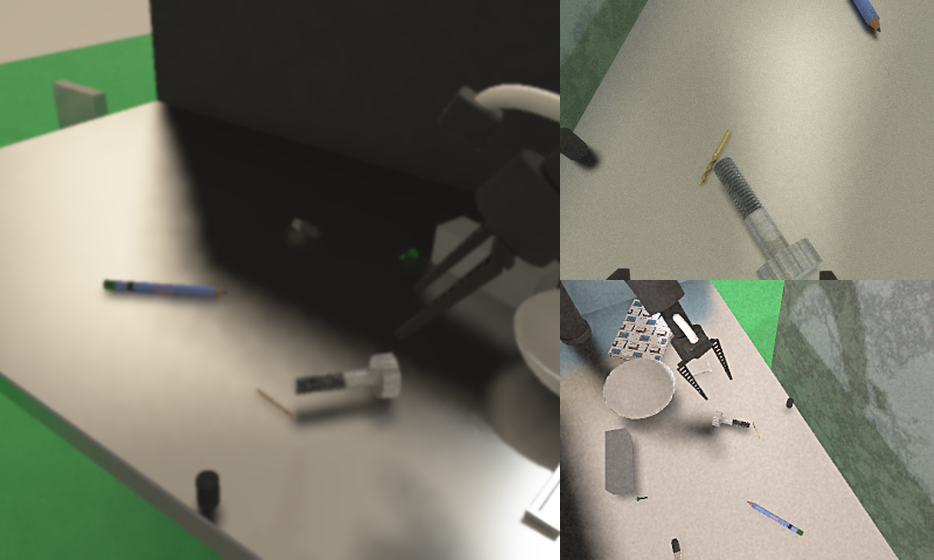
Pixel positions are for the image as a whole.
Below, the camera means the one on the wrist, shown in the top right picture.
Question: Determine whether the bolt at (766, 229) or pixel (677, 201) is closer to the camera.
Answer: the bolt at (766, 229)

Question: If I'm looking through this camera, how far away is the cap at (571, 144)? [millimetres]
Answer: 266 millimetres

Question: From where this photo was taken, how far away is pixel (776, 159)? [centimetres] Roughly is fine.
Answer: 27 centimetres

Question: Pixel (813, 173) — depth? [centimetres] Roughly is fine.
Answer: 26 centimetres

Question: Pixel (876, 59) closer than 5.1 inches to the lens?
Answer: no

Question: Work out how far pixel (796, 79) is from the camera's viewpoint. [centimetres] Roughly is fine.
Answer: 30 centimetres

